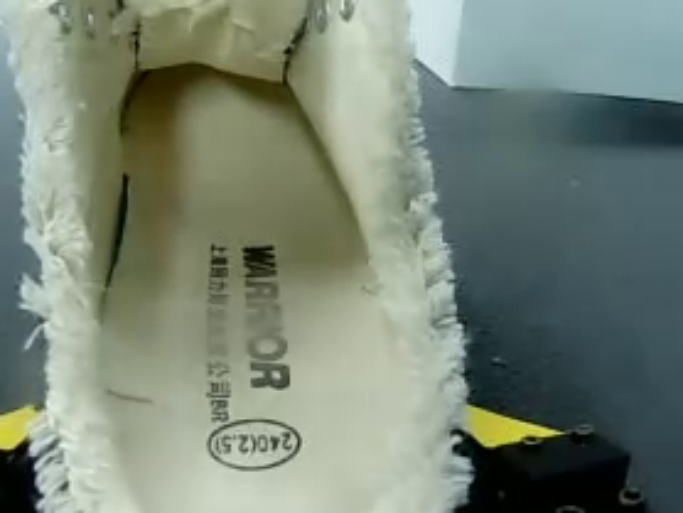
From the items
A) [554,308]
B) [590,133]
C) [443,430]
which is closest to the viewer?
[443,430]

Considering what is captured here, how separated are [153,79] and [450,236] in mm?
125

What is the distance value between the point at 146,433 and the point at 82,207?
4.4cm

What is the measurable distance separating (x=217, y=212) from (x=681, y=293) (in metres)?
0.18

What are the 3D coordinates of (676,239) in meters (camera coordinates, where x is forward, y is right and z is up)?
(0.210, 0.162, 0.005)

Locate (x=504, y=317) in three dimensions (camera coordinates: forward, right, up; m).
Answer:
(0.163, 0.054, -0.020)

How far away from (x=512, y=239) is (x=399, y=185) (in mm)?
115

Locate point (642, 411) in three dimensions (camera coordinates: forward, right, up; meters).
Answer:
(0.135, 0.094, -0.048)

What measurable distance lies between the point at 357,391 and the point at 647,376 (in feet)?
0.36

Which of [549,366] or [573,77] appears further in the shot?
[573,77]

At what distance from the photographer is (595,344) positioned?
15.6 cm

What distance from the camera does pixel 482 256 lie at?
187mm

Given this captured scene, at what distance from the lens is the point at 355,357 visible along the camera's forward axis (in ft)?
0.35

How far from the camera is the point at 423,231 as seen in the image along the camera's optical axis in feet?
0.30

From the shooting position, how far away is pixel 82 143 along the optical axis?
0.09 meters

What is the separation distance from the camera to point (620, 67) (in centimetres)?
34.5

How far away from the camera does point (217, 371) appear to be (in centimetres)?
10.4

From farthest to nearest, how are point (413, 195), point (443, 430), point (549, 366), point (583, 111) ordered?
point (583, 111), point (549, 366), point (413, 195), point (443, 430)

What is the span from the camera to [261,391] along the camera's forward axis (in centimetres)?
10.1

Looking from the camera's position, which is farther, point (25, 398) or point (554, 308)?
point (554, 308)

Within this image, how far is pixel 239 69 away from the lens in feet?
0.56

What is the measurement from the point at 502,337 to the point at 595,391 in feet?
0.12

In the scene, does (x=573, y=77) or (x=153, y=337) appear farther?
(x=573, y=77)
